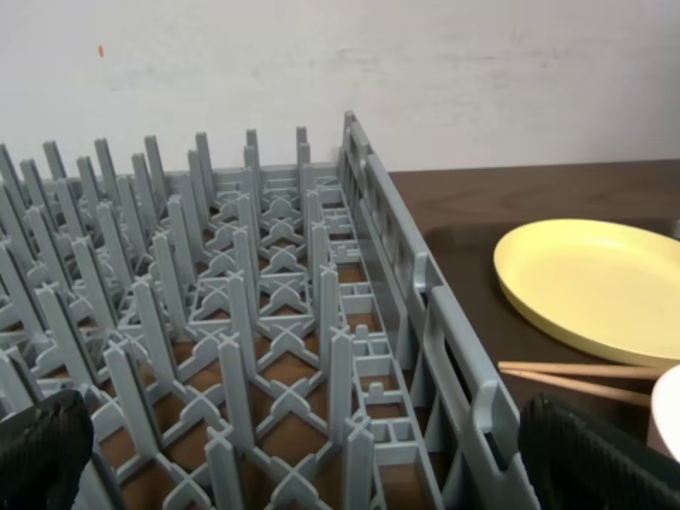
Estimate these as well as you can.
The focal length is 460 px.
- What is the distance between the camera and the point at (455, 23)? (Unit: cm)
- 53.4 centimeters
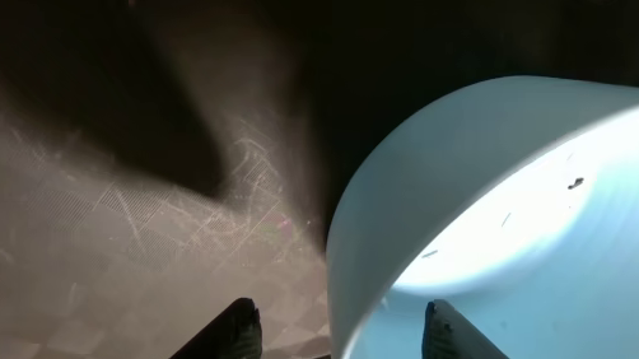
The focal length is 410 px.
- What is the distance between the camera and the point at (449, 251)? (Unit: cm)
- 14.2 centimeters
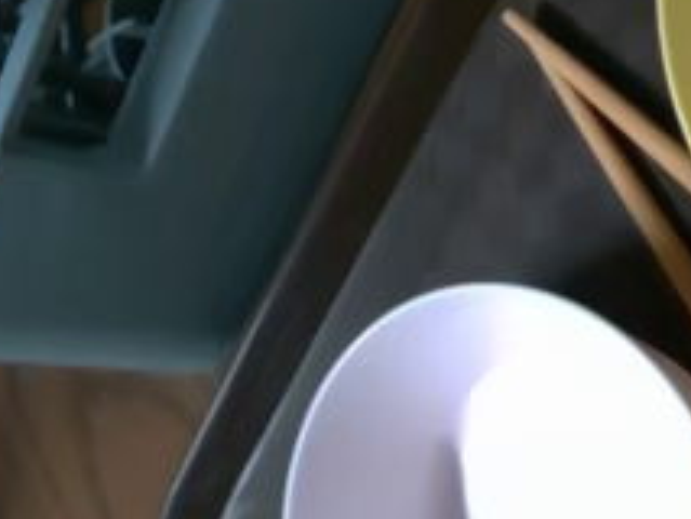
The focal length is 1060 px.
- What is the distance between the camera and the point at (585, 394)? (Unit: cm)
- 25.4 centimeters
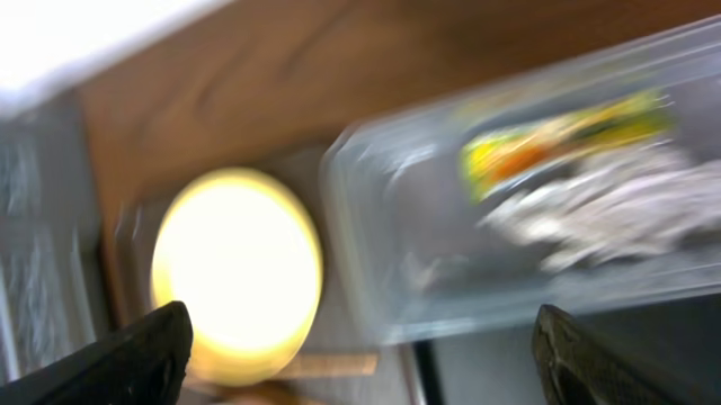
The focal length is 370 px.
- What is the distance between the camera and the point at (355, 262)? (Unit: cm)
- 33.6 centimeters
